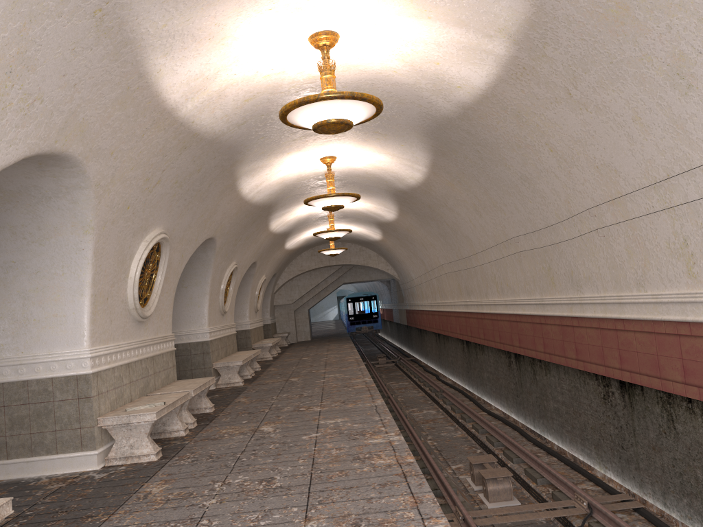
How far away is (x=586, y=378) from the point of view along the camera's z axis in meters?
7.80

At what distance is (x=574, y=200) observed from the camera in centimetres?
680

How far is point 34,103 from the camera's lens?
4191 millimetres

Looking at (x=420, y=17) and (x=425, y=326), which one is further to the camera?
(x=425, y=326)

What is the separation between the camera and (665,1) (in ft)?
12.7

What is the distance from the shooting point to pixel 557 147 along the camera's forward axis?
21.0 ft

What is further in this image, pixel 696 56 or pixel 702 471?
pixel 702 471

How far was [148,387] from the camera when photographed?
26.6ft

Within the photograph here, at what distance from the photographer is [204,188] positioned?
8.70m

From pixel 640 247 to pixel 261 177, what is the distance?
6.43 metres

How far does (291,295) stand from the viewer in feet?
84.5

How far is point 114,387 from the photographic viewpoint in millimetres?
6870

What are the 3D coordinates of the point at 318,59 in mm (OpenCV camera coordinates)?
(-343, -2150, 6410)

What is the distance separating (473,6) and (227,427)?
5695 mm

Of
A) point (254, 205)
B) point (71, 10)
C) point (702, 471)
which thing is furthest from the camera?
point (254, 205)

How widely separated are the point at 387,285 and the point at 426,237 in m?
16.6

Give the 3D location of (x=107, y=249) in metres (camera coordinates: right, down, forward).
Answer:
(-2.61, -0.15, 6.52)

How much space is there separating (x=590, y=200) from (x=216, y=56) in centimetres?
406

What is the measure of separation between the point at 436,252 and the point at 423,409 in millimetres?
3889

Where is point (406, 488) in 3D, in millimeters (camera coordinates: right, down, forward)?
(409, 1683, 4557)

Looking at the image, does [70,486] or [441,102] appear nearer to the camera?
[70,486]

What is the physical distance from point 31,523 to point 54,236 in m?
2.70

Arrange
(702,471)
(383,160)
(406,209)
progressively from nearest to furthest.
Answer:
(702,471), (383,160), (406,209)
